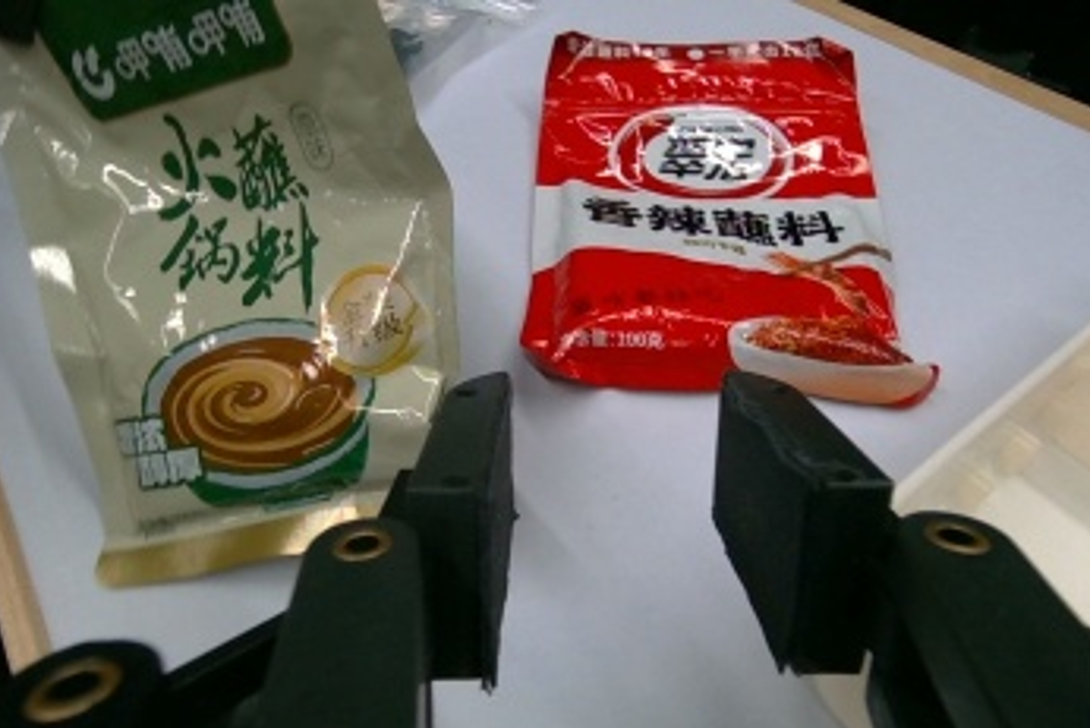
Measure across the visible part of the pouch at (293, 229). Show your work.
True span ≈ 11.2 cm
Edge pixels: (43, 298), (447, 188)
Span in the image = √((447 - 43)² + (298 - 188)²) = 419 px
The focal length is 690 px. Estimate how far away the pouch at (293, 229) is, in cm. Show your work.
Depth = focal length × true span / span in the image = 690 × 11.2 / 419 = 18.4 cm
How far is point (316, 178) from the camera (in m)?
0.181
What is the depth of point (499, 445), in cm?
8.7
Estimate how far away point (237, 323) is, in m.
0.182
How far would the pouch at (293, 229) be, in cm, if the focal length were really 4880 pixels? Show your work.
Depth = focal length × true span / span in the image = 4880 × 11.2 / 419 = 130.4 cm
